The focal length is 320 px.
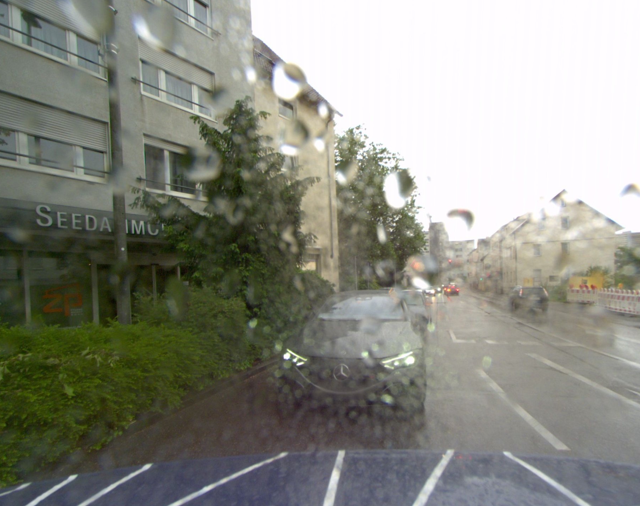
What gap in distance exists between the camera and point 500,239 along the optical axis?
4693 centimetres

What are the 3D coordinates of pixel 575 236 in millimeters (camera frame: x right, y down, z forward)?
(28206, -1784, 33895)

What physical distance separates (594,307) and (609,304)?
249 cm

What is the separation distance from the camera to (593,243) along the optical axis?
3330 cm

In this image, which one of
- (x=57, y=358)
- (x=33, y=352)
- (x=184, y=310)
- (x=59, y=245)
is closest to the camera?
(x=33, y=352)

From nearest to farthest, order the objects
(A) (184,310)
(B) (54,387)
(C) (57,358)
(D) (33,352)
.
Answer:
(B) (54,387)
(D) (33,352)
(C) (57,358)
(A) (184,310)

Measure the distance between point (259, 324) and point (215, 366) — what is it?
5.29ft

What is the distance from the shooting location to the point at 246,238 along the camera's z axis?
7.16m

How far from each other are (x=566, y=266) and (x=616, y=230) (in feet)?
19.4

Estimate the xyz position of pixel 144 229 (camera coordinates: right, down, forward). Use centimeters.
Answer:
(-454, -55, 889)

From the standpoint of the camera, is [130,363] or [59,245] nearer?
[130,363]

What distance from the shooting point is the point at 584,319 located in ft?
67.0

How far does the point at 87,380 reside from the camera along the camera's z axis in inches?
125

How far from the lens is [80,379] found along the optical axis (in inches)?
125

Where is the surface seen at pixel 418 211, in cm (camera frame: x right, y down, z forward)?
(1051, -423, 3405)

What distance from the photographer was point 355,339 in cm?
420

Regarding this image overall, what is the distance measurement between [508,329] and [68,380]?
41.7ft

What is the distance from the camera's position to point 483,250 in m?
64.6

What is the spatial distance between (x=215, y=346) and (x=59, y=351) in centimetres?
209

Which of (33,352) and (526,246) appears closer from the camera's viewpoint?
(33,352)

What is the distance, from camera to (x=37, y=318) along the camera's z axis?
31.5 feet

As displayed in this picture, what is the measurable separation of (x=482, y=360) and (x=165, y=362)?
637cm

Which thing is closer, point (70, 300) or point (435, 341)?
point (435, 341)
